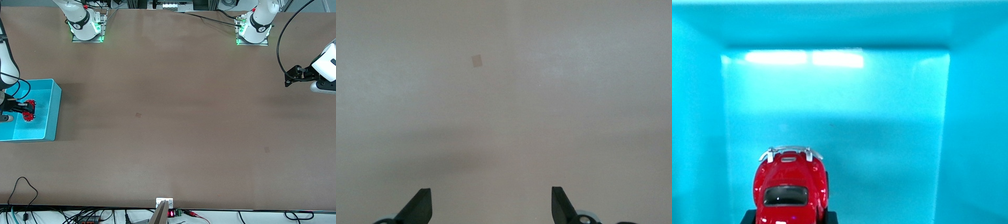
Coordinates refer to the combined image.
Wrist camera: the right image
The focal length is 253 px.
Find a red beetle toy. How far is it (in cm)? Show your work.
Position in the image: (788, 221)
Edge pixels: (754, 219), (823, 219)
Span in pixels = 823 − 754 = 69 px
Real span ≈ 3.7 cm
Depth = focal length × real span ÷ span in pixels = 253 × 3.7 ÷ 69 = 13.6 cm
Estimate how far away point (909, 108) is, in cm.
24.6
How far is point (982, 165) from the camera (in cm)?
18.9
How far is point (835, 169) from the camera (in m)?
0.261
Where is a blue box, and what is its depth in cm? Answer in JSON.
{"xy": [684, 126], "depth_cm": 19.2}
